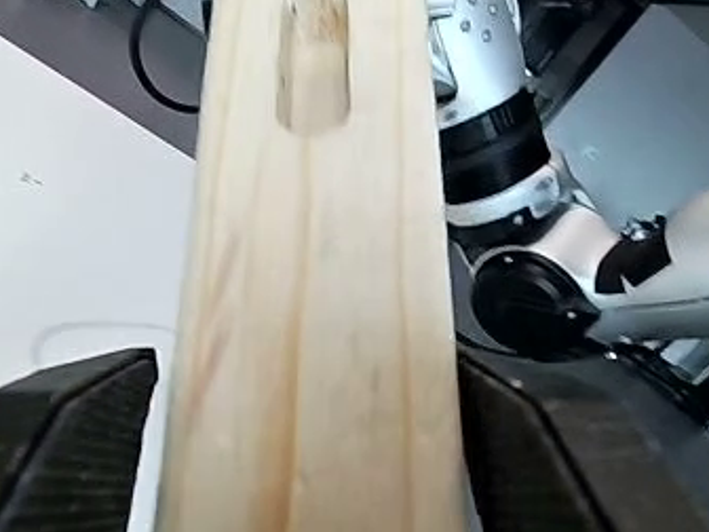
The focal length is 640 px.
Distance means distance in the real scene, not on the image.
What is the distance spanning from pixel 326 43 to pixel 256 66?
1.3 centimetres

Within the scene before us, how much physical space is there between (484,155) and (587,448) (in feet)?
0.906

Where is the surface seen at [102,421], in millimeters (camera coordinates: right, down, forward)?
(-32, 20, 77)

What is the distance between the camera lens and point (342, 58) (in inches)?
4.48

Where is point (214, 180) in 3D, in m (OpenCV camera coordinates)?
(-0.022, -0.013, 0.098)

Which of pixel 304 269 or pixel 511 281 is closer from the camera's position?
pixel 304 269

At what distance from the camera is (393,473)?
0.078 meters

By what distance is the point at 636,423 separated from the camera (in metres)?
0.071

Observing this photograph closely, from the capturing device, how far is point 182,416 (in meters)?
0.080

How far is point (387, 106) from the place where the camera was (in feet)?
0.356

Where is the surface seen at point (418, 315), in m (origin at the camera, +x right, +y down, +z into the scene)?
(0.009, 0.007, 0.090)

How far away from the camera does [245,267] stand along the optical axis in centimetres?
9.2

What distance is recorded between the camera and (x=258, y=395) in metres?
0.083

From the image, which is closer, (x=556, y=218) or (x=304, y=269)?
(x=304, y=269)

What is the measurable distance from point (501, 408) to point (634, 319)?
0.257 metres

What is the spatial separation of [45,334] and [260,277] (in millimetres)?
252

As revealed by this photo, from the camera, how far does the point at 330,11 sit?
0.391 ft

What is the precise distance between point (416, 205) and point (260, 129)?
28 millimetres

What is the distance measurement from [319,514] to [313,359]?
0.020 metres

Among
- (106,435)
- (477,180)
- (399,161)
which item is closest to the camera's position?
(106,435)

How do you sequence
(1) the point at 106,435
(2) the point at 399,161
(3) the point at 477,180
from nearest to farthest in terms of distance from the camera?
(1) the point at 106,435 < (2) the point at 399,161 < (3) the point at 477,180

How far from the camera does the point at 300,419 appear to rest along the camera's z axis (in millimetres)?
81

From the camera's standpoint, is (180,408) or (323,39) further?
(323,39)
